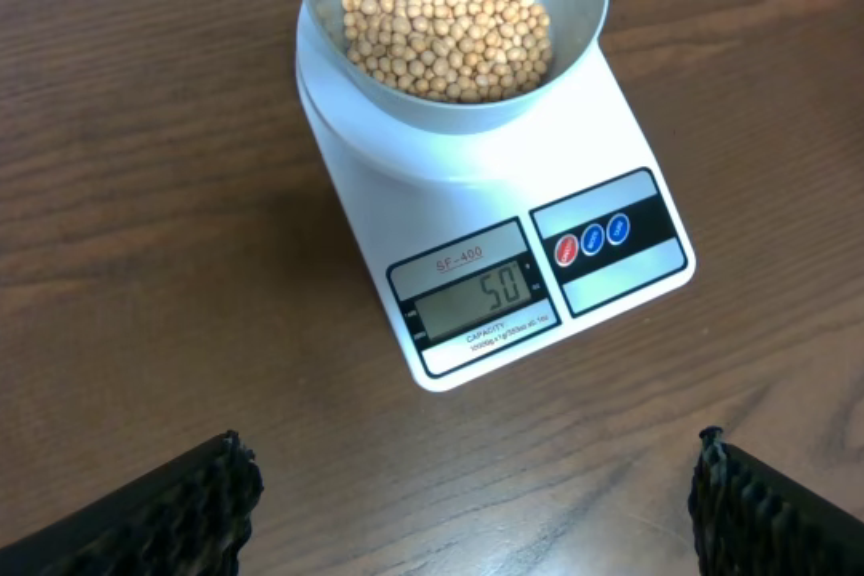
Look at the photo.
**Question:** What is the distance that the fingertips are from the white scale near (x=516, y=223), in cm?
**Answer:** About 17 centimetres

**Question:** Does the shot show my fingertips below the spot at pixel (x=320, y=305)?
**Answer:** Yep

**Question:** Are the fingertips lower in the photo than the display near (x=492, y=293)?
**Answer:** Yep

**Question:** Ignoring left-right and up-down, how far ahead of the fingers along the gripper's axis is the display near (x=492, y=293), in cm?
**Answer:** About 15 centimetres

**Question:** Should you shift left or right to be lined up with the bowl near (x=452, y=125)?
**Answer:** Left

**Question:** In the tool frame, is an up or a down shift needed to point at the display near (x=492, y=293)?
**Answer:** Down

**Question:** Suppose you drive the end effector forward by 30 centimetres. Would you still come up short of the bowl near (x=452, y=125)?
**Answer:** Nope

